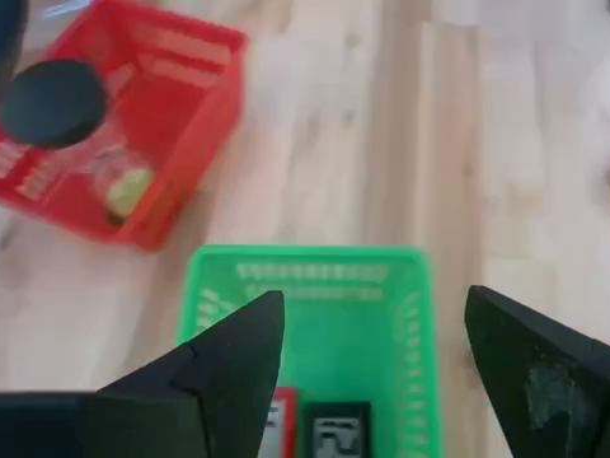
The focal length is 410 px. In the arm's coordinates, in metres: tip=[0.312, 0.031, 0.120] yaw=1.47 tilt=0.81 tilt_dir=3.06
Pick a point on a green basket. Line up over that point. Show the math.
Green basket: pixel (315, 319)
Where the gripper would land: (368, 373)
Error right in the picture ≈ -0.029 m
Error up in the picture ≈ 0.029 m
Picture right, in the arm's axes = (cos(yaw), sin(yaw)) = (cos(1.47), sin(1.47)) = (0.101, 0.995)
Picture up, in the arm's axes = (-sin(yaw), cos(yaw)) = (-0.995, 0.101)
Move = error right * picture right + error up * picture up = -0.029 * (0.101, 0.995) + 0.029 * (-0.995, 0.101) = (-0.032, -0.026) m
New position = tip + move = (0.312, 0.031) + (-0.032, -0.026) = (0.280, 0.005) m
Distance to move = sqrt((-0.032)^2 + (-0.026)^2) = 0.041 m
Lined up to begin with (within 0.02 m)? 0.041 >= 0.02, so no
